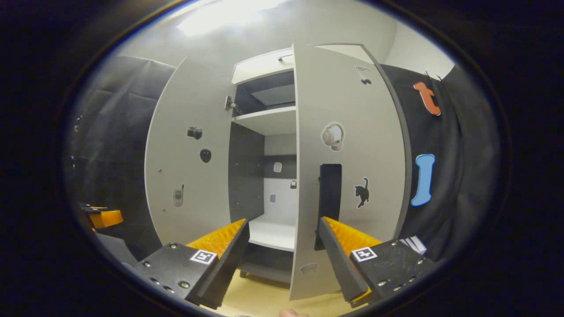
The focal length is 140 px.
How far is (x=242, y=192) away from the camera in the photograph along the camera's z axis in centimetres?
50.5

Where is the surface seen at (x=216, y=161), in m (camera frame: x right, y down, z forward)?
(-0.190, 0.000, 0.371)

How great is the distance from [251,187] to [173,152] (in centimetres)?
37.4

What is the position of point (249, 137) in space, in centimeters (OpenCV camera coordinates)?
(-13.5, -11.3, 55.8)

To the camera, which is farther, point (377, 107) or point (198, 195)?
point (198, 195)

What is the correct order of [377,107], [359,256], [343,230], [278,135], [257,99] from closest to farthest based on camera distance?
[359,256], [343,230], [377,107], [257,99], [278,135]

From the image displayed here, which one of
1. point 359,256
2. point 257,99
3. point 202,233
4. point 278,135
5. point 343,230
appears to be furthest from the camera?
point 278,135

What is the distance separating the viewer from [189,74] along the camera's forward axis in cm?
23.5

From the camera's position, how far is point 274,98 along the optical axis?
0.579 metres

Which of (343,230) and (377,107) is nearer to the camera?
(343,230)

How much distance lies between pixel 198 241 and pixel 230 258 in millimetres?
35

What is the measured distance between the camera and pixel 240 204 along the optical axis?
1.609ft

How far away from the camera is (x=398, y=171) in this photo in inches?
9.01

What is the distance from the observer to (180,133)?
254 mm

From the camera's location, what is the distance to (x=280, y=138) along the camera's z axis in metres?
0.671

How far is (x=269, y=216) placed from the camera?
63.9 centimetres

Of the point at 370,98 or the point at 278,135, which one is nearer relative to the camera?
the point at 370,98

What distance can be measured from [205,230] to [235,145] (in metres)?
0.334

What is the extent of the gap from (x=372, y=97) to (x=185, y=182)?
48.2 cm

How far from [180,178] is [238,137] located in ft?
0.920

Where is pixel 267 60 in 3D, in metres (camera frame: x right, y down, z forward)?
(-0.055, -0.412, 0.382)

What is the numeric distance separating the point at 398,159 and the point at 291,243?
373 millimetres

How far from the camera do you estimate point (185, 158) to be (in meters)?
0.273
